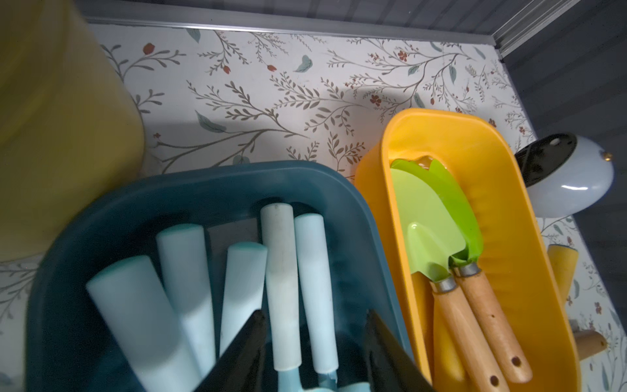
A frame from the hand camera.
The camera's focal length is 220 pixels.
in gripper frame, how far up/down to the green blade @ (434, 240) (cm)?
3.1 cm down.
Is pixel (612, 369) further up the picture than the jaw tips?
No.
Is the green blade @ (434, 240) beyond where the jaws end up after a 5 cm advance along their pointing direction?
Yes.
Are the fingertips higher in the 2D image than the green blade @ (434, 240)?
No.
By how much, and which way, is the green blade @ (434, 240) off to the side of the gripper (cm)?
10.6 cm to the right.
